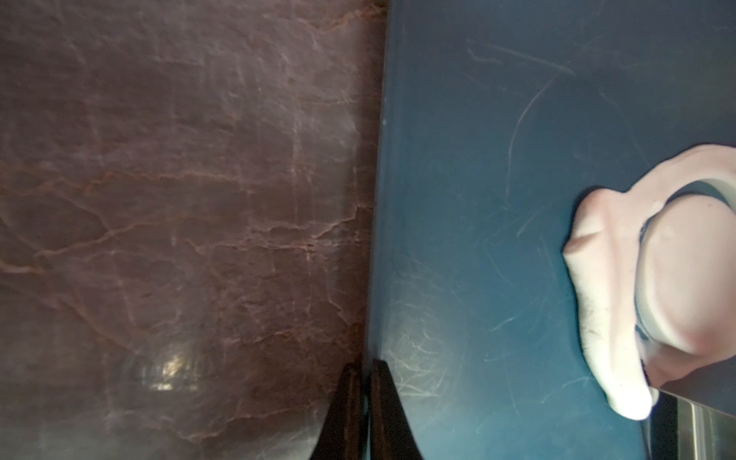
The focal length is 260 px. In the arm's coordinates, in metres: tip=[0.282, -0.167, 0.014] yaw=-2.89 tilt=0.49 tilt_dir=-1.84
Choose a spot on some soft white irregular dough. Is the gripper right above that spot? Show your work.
Soft white irregular dough: pixel (611, 214)
Where the gripper would land: (364, 372)
Offset right in the picture: about 0.106 m
Offset up in the picture: about 0.054 m
Picture right, in the arm's axes = (cos(yaw), sin(yaw)) = (cos(-2.89), sin(-2.89)) = (-0.969, -0.249)
Picture up, in the arm's axes = (-sin(yaw), cos(yaw)) = (0.249, -0.969)
Move = offset right * picture right + offset up * picture up = 0.106 * (-0.969, -0.249) + 0.054 * (0.249, -0.969) = (-0.089, -0.079) m
Target = tip + move = (0.282, -0.167) + (-0.089, -0.079) = (0.193, -0.246) m
Distance to move = sqrt((-0.089)^2 + (-0.079)^2) = 0.119 m
Lined up (within 0.02 m)? 0.119 >= 0.02, so no
